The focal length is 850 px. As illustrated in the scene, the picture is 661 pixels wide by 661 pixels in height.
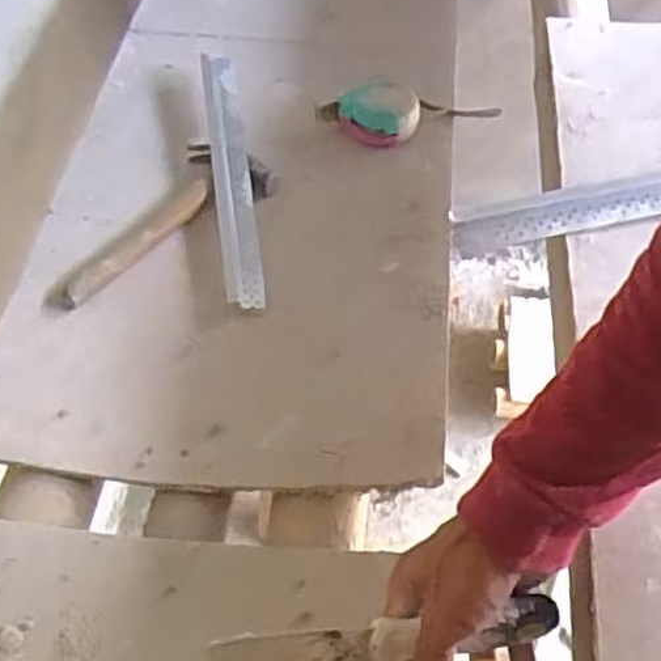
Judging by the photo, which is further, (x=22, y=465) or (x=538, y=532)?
(x=22, y=465)

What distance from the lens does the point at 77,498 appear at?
73.1cm

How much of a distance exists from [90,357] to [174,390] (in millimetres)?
87

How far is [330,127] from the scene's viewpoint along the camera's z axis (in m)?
1.021

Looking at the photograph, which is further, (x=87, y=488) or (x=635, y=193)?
(x=87, y=488)

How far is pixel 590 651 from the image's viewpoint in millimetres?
440

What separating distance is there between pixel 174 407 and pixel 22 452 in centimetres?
13.2

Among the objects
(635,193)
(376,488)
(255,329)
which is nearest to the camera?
(635,193)

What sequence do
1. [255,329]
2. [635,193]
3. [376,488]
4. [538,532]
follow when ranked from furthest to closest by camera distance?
1. [255,329]
2. [376,488]
3. [635,193]
4. [538,532]

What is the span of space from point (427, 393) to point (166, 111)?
20.63 inches

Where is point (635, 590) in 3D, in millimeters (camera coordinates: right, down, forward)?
(166, 142, 455)

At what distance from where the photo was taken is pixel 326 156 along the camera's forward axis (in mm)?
991

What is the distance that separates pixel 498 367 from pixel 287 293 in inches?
69.43

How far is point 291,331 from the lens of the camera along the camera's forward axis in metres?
0.827

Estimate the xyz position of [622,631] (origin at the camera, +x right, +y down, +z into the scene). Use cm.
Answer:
(15.5, 16.0, 44.4)

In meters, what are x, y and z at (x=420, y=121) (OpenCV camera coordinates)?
(0.106, -0.244, 1.007)

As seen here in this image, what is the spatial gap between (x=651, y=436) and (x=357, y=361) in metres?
0.421

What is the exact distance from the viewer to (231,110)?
1.017 metres

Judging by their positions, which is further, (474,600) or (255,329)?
(255,329)

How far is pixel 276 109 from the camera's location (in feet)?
3.432

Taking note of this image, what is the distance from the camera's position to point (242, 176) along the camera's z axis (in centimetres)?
95.0

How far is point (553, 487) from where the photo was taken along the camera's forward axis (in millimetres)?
423

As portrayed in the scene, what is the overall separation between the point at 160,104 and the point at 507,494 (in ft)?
2.641
